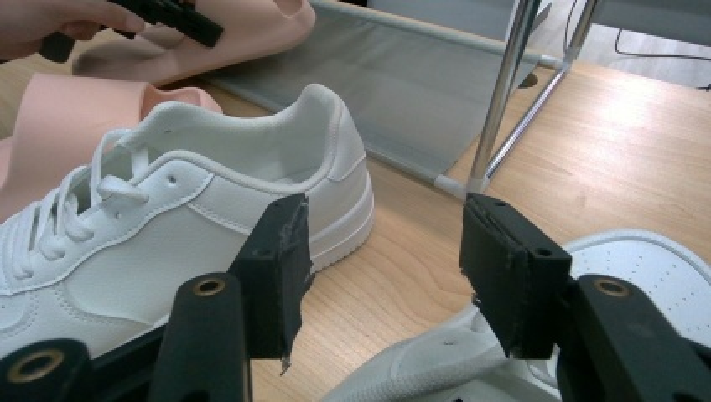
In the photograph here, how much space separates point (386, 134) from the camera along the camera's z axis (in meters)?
0.34

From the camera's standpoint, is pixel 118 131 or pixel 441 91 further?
pixel 441 91

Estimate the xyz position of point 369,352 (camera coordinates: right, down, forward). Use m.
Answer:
(0.009, 0.087, 0.208)

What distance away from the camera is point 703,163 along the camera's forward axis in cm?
30.7

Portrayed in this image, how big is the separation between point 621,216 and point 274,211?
282 millimetres

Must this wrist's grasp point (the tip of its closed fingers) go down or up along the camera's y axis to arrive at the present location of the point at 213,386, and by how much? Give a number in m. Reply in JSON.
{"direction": "down", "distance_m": 0.018}

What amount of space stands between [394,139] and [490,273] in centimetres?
26.0

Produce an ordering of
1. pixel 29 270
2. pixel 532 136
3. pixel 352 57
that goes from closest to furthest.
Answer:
pixel 29 270 < pixel 532 136 < pixel 352 57

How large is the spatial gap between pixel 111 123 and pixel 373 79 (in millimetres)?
258

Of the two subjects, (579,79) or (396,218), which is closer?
(396,218)

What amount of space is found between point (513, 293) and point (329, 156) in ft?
0.46

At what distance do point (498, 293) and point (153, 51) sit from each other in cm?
43.6

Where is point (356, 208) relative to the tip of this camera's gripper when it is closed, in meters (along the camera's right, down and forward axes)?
(-0.008, -0.001, 0.120)

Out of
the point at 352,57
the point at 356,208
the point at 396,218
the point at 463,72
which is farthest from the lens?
the point at 352,57

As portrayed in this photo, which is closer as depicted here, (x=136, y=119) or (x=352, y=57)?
(x=136, y=119)

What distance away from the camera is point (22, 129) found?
0.809ft

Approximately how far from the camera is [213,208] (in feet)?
0.58

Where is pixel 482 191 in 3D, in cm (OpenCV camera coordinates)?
(9.9, -0.7, 28.3)

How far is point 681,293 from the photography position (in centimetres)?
16.4

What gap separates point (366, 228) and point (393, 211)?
0.04 metres

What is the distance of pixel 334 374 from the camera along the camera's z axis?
0.657 ft

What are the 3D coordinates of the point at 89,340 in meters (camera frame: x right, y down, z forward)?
(-0.127, 0.067, 0.173)

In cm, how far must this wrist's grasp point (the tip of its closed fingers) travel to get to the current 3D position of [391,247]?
14.8

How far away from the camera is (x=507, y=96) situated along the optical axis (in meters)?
0.21

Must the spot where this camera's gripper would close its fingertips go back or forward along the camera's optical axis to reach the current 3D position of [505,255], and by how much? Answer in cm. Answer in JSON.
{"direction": "back", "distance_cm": 3.4}

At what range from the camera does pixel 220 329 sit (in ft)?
0.19

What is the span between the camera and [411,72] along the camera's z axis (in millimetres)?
419
